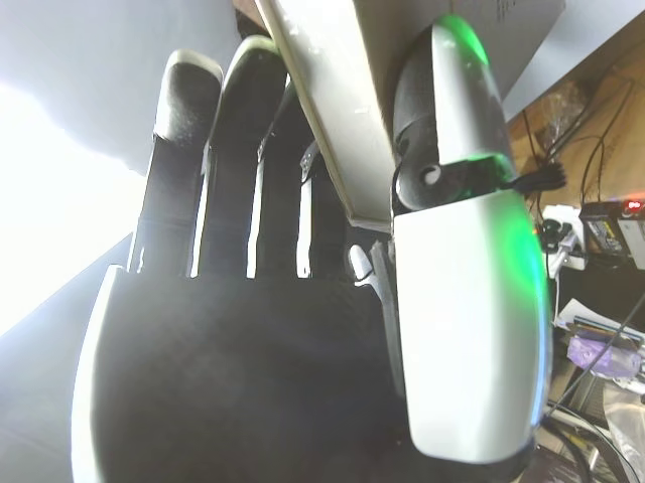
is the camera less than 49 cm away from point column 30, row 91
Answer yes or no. yes
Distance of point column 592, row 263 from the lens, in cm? Depth: 74.7 cm.
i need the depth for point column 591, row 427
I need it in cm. 132.1 cm from the camera.
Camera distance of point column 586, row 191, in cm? I'd say 64.8 cm.
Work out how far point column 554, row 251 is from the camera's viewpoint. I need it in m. 0.765 m or so.
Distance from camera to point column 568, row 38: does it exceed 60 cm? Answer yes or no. no
